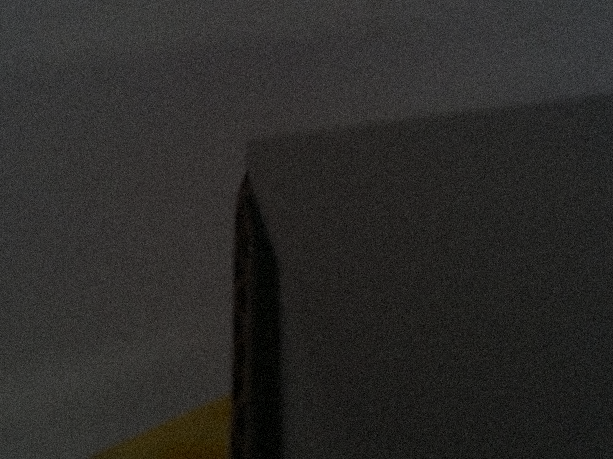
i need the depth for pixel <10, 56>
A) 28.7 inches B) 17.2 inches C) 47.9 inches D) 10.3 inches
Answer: D
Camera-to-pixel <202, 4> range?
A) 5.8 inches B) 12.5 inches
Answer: B
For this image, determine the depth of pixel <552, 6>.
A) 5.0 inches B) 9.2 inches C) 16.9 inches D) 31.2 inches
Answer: C
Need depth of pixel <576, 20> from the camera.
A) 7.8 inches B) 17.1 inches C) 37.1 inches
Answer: B
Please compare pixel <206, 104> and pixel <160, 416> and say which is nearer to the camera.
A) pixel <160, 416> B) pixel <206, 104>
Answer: A
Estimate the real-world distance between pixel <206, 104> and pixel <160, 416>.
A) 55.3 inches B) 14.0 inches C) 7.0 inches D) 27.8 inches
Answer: C
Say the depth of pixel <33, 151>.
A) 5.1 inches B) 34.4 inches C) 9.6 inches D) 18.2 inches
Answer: C
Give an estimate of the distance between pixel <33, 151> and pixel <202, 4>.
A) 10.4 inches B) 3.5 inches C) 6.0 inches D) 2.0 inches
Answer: C
